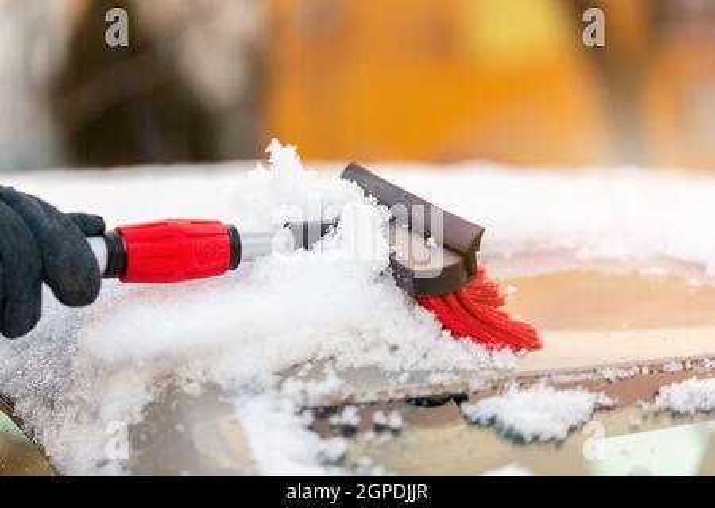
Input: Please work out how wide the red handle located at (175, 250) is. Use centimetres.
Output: About 4.5 cm across.
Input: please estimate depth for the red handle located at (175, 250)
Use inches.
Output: The camera is 42.4 in from the red handle located at (175, 250).
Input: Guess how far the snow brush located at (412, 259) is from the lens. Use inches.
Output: Somewhere near 43.1 in.
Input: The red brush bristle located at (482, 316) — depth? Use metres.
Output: Roughly 1.095 m.
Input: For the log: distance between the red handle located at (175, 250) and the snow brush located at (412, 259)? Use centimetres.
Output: Straight line: 17.1 cm.
